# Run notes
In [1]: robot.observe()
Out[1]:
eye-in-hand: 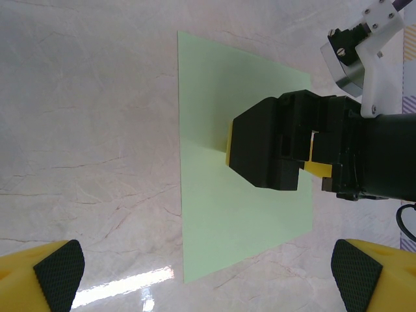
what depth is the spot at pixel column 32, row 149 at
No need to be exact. 136 millimetres.
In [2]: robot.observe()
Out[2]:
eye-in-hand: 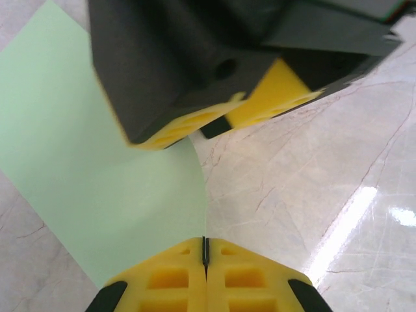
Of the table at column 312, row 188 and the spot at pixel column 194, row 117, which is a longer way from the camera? The table at column 312, row 188.
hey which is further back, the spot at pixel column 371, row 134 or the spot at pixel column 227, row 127 The spot at pixel column 371, row 134.
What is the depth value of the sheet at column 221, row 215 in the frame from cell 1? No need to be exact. 224 millimetres.
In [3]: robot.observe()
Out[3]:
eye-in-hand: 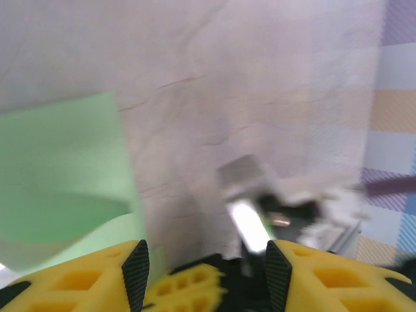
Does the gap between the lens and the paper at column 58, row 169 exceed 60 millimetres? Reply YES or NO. YES.
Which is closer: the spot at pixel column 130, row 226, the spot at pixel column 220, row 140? The spot at pixel column 130, row 226.
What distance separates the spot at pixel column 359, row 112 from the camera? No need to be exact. 446 millimetres.
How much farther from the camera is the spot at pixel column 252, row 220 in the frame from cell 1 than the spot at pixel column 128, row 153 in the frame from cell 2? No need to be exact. 93 millimetres.
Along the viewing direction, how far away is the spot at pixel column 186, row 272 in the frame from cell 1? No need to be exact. 201 millimetres.
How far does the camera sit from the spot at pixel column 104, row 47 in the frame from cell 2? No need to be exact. 77 millimetres.
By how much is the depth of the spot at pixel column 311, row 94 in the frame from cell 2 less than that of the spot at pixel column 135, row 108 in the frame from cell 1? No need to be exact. 79 millimetres.
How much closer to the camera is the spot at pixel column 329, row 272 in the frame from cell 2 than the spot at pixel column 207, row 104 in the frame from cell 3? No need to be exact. 35 millimetres.
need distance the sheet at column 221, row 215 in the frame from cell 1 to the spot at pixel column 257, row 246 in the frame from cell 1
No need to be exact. 63 millimetres.
